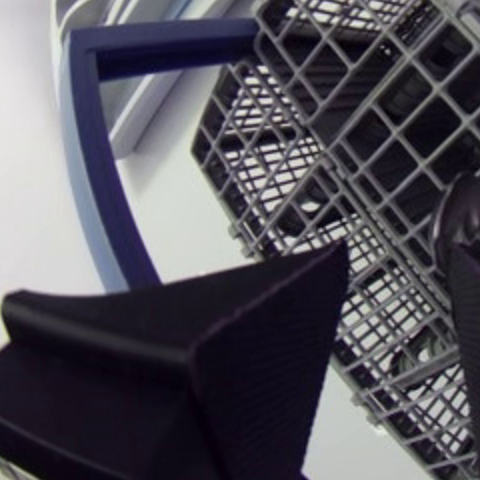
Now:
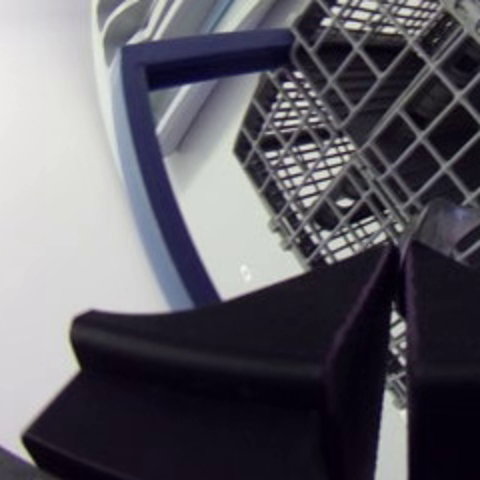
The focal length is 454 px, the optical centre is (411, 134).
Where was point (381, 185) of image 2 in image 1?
[351, 185]
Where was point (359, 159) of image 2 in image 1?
[328, 158]
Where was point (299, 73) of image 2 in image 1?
[262, 66]
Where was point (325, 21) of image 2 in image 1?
[291, 11]
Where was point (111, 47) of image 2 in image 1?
[65, 37]
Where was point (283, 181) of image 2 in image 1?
[244, 183]
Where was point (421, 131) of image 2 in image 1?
[395, 126]
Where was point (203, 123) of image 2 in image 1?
[160, 123]
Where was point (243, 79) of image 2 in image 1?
[202, 74]
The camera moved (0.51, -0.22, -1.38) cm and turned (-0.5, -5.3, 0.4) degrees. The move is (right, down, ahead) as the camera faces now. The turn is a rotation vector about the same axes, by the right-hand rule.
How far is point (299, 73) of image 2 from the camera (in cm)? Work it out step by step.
In image 1: (262, 66)
Lens distortion: too large to triangulate
Depth by eye ≈ 20.2 cm
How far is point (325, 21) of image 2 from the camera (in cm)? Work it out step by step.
In image 1: (291, 11)
Lens distortion: too large to triangulate
Depth by eye ≈ 20.3 cm
